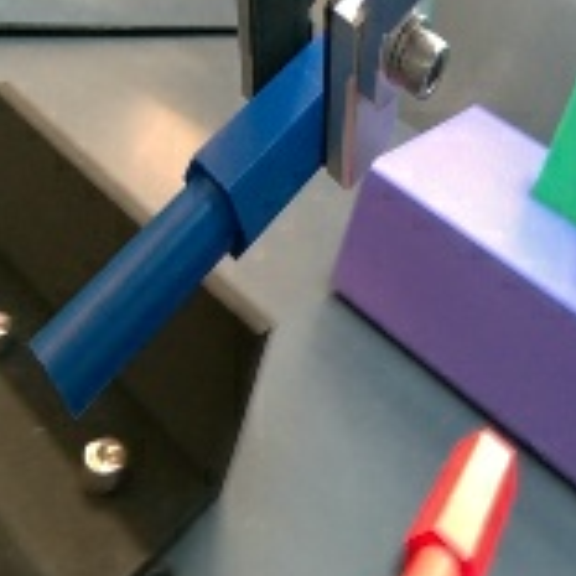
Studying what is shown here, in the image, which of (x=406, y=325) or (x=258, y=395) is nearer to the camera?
(x=258, y=395)

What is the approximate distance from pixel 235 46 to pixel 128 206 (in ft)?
1.262

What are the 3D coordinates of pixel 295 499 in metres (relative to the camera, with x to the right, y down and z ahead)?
(0.002, 0.051, 0.190)

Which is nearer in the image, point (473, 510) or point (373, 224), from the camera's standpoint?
point (473, 510)

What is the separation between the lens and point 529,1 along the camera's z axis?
49.6 centimetres

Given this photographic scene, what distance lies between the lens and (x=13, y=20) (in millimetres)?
353

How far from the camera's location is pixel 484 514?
18.6 cm

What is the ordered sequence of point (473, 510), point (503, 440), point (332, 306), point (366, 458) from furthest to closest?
point (332, 306) > point (503, 440) > point (366, 458) > point (473, 510)

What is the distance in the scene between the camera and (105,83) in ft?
1.185

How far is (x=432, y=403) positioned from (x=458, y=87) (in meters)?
0.336

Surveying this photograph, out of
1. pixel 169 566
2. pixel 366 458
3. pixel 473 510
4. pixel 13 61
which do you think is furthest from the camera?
pixel 13 61

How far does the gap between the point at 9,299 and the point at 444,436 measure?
17.0cm

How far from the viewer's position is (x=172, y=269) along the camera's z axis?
0.114m

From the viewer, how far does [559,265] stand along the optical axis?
26.0 cm

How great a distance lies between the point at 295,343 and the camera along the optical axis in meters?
0.248

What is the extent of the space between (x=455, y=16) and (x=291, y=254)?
0.321 m

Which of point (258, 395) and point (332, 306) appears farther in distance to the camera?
point (332, 306)

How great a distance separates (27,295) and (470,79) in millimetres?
437

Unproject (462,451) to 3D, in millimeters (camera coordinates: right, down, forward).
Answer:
(63, 44, 212)

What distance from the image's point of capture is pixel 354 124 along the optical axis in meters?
0.121

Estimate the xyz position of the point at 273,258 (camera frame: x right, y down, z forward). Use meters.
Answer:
(-0.007, -0.011, 0.290)

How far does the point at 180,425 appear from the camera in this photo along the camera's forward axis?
175 mm

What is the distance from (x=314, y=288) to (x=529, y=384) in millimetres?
101
